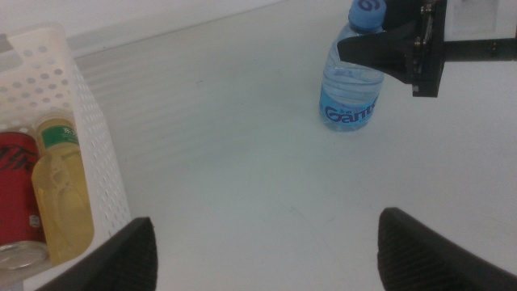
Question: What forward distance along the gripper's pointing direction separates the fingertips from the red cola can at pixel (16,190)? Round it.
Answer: roughly 8 inches

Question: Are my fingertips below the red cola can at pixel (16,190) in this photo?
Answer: yes

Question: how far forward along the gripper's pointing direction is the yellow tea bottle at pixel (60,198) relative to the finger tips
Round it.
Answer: roughly 8 inches

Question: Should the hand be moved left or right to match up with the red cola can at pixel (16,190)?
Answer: left

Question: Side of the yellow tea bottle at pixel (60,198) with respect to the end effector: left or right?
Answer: left

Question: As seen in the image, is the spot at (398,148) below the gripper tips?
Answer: no

